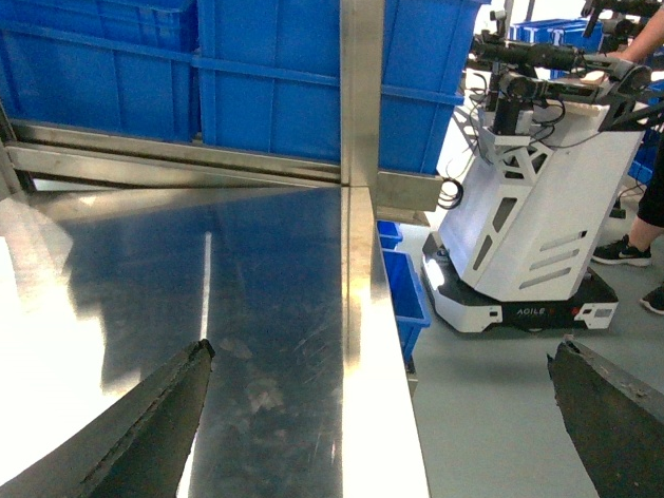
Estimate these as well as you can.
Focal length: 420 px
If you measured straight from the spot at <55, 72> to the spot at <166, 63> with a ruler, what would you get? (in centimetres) 20.2 centimetres.
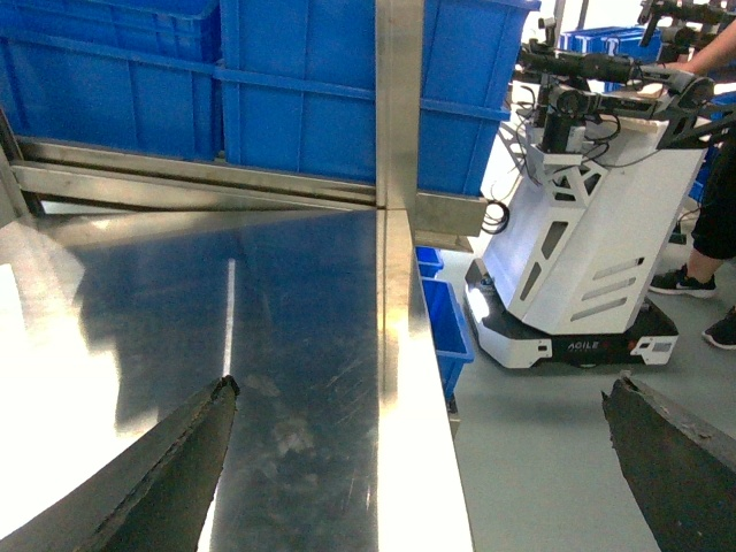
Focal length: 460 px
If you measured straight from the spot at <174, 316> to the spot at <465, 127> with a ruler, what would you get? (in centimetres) 54.0 centimetres.
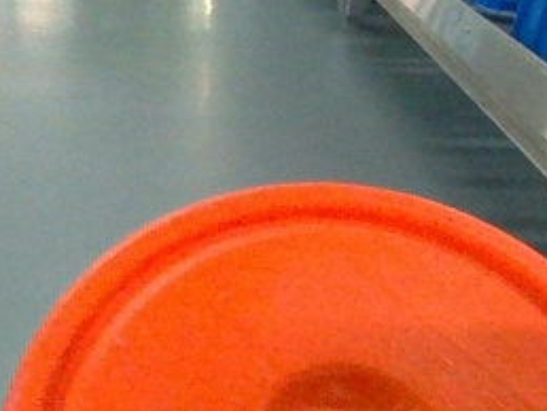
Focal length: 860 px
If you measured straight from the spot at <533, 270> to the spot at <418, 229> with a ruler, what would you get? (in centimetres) 0.9 centimetres.
